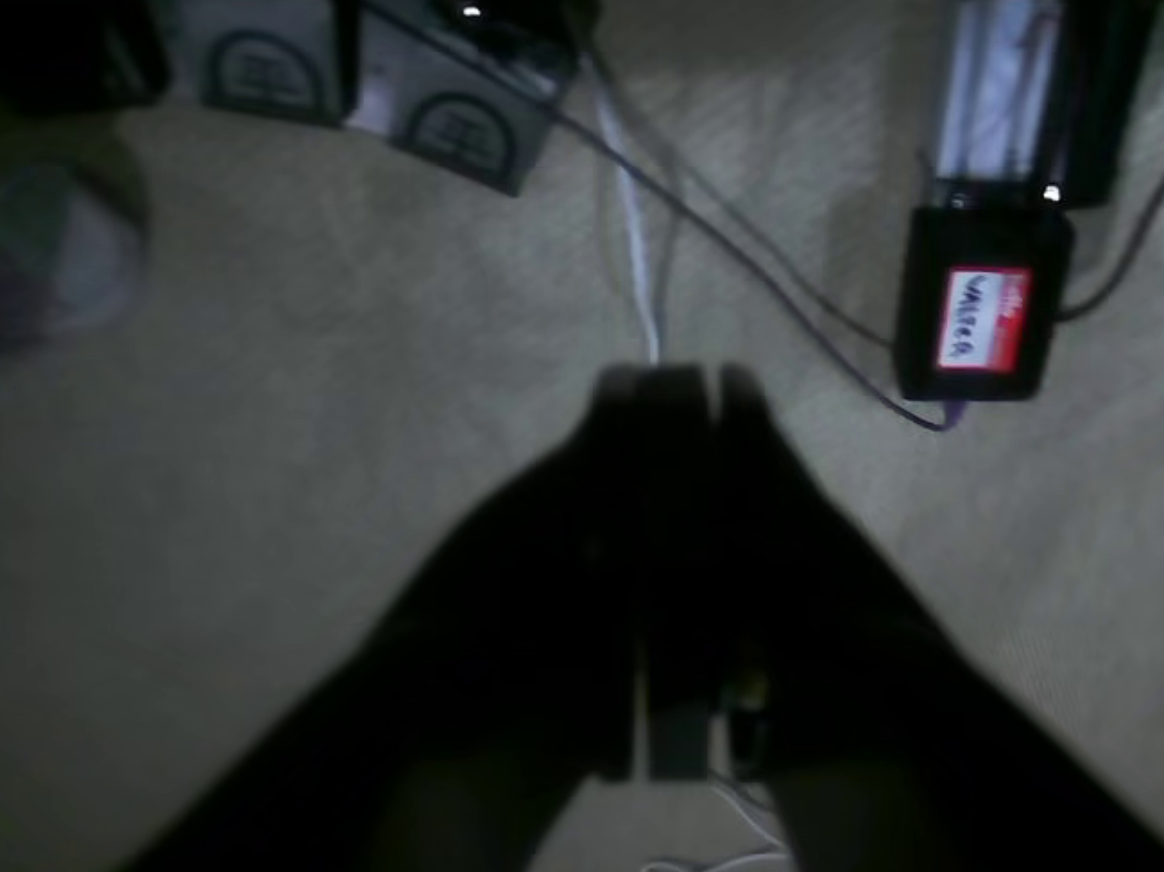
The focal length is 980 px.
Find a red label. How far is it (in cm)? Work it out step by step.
Position in the image: (980, 314)
Opposite edges: (972, 371), (992, 268)
Span in the image = √((992 - 972)² + (371 - 268)²) = 105 px
Physical span ≈ 7.0 cm
Depth = focal length × physical span / span in the image = 980 × 7.0 / 105 = 65.3 cm
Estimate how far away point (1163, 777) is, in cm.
96.7
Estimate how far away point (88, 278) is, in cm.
68.5
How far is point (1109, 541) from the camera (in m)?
0.80
